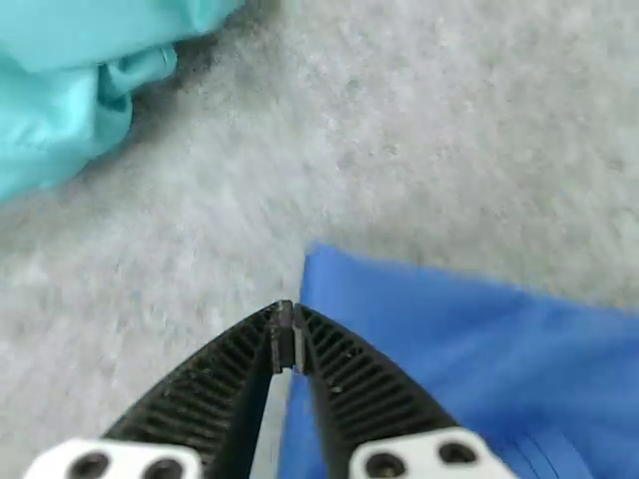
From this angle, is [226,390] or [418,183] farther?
[418,183]

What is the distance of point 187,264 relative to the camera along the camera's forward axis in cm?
18.3

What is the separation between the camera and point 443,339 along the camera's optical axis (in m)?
0.171

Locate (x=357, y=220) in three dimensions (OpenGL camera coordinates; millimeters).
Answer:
(21, 6, -189)

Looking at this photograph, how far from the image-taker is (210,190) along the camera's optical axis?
182 millimetres

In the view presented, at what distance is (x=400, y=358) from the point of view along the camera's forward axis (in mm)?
171

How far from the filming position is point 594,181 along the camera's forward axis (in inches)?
7.88

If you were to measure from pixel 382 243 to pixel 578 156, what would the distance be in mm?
94

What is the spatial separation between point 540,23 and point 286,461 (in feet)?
0.694

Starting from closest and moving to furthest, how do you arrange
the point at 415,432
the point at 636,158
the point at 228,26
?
the point at 415,432 < the point at 228,26 < the point at 636,158

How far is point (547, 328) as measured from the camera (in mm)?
169

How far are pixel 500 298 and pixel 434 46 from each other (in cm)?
10.4

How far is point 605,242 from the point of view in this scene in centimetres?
20.4

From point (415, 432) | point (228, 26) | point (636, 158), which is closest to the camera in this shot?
point (415, 432)

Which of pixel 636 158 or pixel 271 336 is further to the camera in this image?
pixel 636 158

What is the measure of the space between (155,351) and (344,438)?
12.6 centimetres

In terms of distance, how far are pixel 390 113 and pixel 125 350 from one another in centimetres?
14.5

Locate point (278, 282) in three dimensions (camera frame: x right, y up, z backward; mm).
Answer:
(-12, -20, -188)

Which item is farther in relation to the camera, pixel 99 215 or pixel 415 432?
pixel 99 215

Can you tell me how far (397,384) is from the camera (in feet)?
0.302

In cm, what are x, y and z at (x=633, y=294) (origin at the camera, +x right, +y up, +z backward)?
(14.9, -2.7, -20.8)

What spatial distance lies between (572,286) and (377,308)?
9.7 centimetres

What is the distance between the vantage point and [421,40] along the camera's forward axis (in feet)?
0.610
